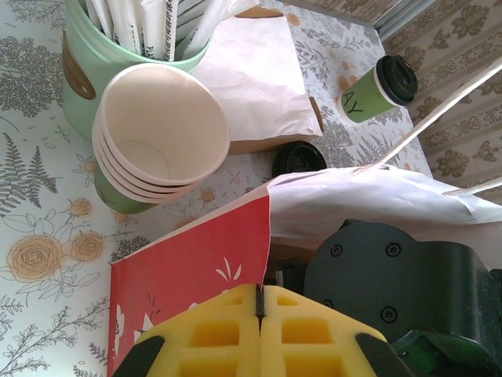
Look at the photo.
[request] Which side of the black lid is its far side from the gripper, right or left, as the camera sees it?
A. left
B. right
[reply] B
[request] Suppose a hand presses on the camera-view left side of the black lid and shoves it sideways; will the black lid go toward the gripper or away from the gripper?
A. away from the gripper
B. toward the gripper
[reply] A
